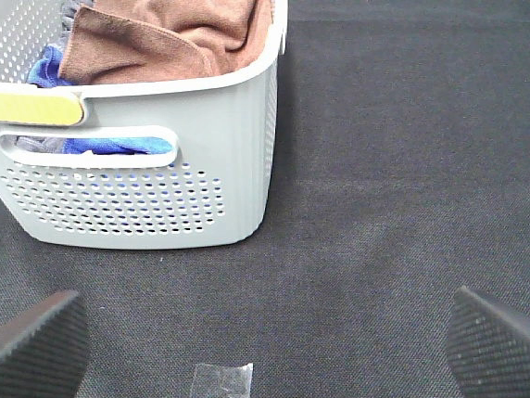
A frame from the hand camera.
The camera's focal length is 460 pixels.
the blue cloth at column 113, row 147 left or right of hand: Left.
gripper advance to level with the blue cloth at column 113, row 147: 29.4 centimeters.
